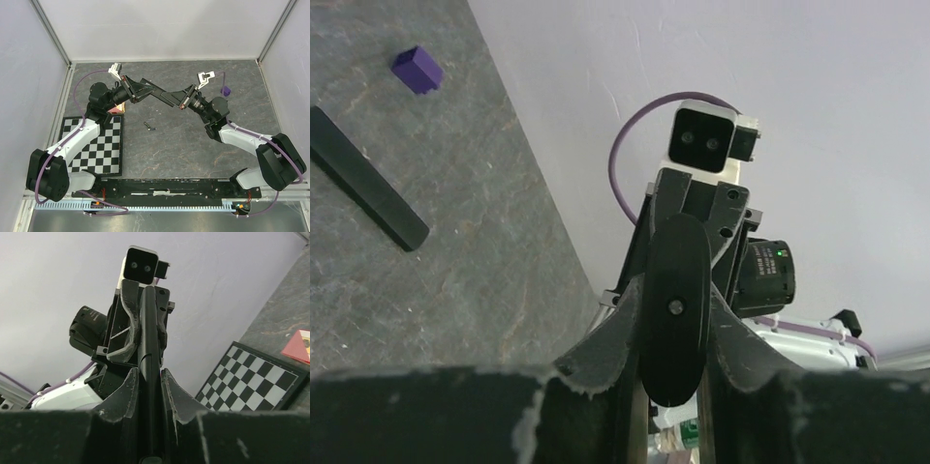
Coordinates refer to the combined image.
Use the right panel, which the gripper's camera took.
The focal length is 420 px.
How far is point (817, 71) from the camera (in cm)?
70.7
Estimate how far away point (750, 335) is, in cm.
9.2
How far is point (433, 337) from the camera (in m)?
0.430
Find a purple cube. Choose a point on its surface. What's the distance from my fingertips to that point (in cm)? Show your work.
Where the fingertips would meet: pixel (674, 285), depth ≈ 14.9 cm
Purple cube: pixel (417, 69), depth ≈ 48.0 cm
Forward = object depth - fingertip depth = 48.0 - 14.9 = 33.1 cm
Right of the fingertips ≈ -30.3 cm
Down from the fingertips ≈ -20.8 cm
Total distance = √(forward² + right² + down²) = √(33.1² + (-30.3)² + (-20.8)²) = 49.5 cm
